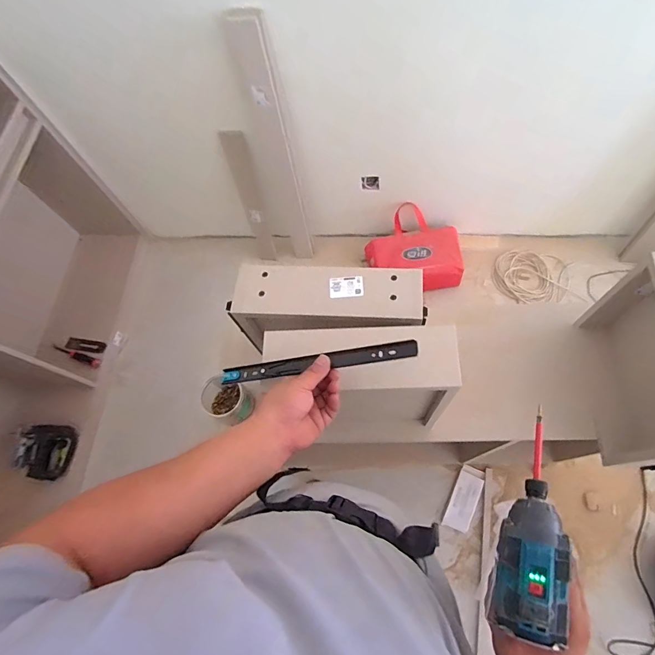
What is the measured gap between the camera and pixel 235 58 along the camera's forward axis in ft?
4.193

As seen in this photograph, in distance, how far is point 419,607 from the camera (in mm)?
315

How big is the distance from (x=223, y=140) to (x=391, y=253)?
2.631ft

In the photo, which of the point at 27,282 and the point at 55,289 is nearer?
the point at 27,282

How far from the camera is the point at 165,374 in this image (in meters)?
1.787

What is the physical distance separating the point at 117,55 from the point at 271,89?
640mm

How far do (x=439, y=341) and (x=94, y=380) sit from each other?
62.19 inches

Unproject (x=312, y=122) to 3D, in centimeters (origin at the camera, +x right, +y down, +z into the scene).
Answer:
(-4.6, -79.2, 155.2)

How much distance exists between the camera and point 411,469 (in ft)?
4.389

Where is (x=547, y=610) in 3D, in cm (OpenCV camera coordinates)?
(17.5, 22.5, 27.0)

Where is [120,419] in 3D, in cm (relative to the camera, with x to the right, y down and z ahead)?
(-87.9, 40.7, 170.5)

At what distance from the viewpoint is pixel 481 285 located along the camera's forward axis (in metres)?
1.705

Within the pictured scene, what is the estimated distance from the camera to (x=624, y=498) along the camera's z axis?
4.149 feet

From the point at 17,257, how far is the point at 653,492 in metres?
2.408

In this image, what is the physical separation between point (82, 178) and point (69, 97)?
0.292 metres

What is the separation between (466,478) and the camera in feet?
4.329

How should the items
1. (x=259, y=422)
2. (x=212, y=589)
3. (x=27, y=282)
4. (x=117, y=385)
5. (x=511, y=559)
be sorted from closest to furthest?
(x=212, y=589) → (x=511, y=559) → (x=259, y=422) → (x=27, y=282) → (x=117, y=385)

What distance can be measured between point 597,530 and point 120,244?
229.5 centimetres

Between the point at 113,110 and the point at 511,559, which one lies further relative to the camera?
the point at 113,110

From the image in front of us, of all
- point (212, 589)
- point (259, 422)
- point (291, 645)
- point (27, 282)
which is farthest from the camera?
point (27, 282)

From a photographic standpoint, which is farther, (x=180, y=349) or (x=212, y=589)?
(x=180, y=349)

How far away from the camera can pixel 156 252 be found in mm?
1936

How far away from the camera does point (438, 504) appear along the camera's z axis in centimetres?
131.3
